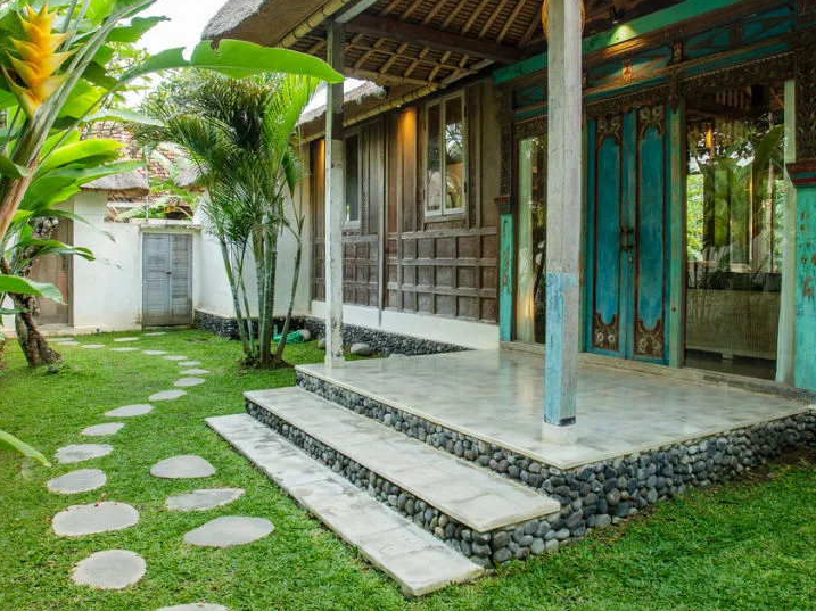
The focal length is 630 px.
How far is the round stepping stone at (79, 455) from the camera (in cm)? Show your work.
Edges: (54, 456), (113, 450)
Physical size ≈ 36.1 cm
Size in pixels = √((113 - 54)² + (456 - 450)²) = 59 px
Distance = focal length × physical size / size in pixels = 630 × 36.1 / 59 = 385.5 cm
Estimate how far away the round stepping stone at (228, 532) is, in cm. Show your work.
Edges: (183, 538), (273, 525)
Physical size ≈ 39.6 cm
Size in pixels = √((273 - 183)² + (538 - 525)²) = 91 px
Distance = focal length × physical size / size in pixels = 630 × 39.6 / 91 = 274.2 cm
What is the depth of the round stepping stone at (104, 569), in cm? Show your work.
Edges: (72, 570), (146, 570)
Physical size ≈ 28.0 cm
Size in pixels = 146 - 72 = 74 px
Distance = focal length × physical size / size in pixels = 630 × 28.0 / 74 = 238.4 cm
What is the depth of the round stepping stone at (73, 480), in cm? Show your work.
Edges: (47, 486), (106, 476)
Physical size ≈ 32.1 cm
Size in pixels = √((106 - 47)² + (486 - 476)²) = 60 px
Distance = focal length × physical size / size in pixels = 630 × 32.1 / 60 = 337.1 cm
